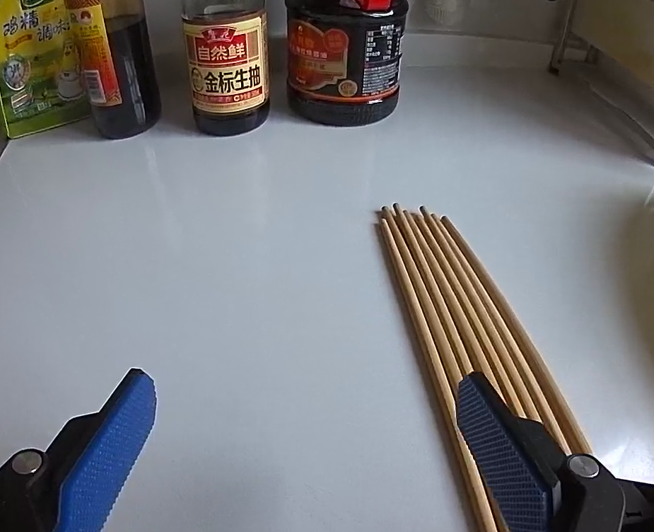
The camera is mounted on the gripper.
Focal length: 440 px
> What's the depth to the white counter located at (236,296)?
23.4 centimetres.
> What's the depth to the surface at (513,444)?
8.4 centimetres.
> What's the depth to the surface at (71,500)?
6.2 centimetres.
